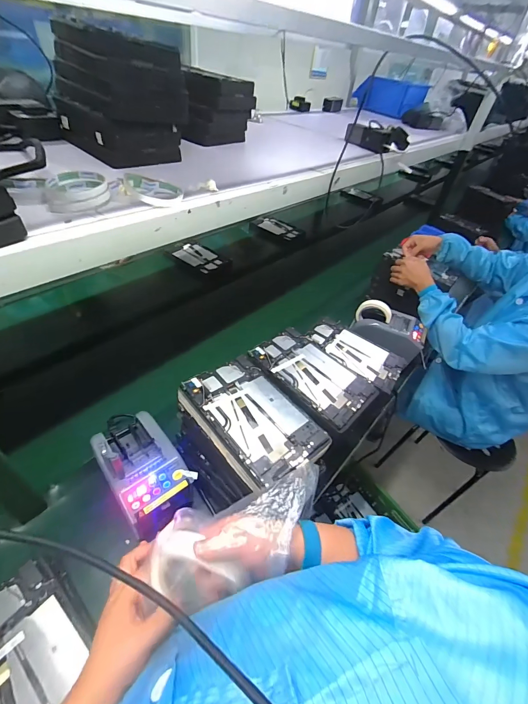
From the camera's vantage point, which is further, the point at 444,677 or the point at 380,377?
the point at 380,377

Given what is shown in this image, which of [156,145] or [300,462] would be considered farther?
[156,145]

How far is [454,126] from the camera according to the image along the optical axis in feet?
4.851

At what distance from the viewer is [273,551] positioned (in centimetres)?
29.6

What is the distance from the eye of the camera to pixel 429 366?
3.896ft

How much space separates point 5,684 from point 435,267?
54.30 inches

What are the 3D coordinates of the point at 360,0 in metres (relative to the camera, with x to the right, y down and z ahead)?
(0.474, -1.733, 1.501)

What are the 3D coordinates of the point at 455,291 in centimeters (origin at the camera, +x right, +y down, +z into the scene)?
(87.9, -28.0, 143.0)

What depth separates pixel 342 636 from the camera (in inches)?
7.93

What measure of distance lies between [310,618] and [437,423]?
107.2 centimetres

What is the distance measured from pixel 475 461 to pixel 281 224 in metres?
1.274

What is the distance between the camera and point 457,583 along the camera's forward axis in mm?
200

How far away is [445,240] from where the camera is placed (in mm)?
1064

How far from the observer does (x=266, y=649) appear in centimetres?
21.6

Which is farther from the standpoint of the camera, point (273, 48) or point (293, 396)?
point (273, 48)

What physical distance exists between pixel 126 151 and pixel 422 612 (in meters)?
0.751

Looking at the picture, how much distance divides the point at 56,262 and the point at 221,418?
323mm

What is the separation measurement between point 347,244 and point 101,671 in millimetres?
1923

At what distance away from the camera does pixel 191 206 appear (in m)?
0.501

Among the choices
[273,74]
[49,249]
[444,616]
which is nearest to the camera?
[444,616]

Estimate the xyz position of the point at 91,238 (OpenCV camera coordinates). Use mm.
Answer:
(-232, -152, 415)

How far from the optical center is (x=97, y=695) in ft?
0.915

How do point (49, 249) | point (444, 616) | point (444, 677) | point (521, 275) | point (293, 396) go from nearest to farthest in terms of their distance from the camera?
point (444, 677), point (444, 616), point (49, 249), point (293, 396), point (521, 275)
